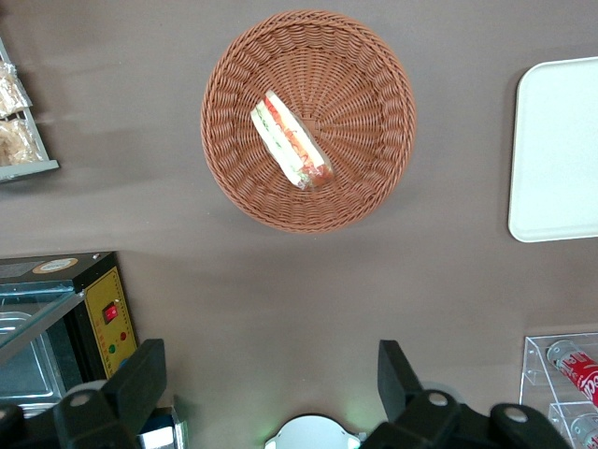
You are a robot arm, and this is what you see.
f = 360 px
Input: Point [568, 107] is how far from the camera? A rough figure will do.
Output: 521mm
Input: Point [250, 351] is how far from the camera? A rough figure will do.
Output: 662mm
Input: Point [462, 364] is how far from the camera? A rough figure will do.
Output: 655mm
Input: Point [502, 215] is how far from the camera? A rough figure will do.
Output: 572mm
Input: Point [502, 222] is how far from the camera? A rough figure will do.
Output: 575mm
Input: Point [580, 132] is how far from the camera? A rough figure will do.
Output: 530mm
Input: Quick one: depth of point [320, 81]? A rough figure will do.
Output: 515mm
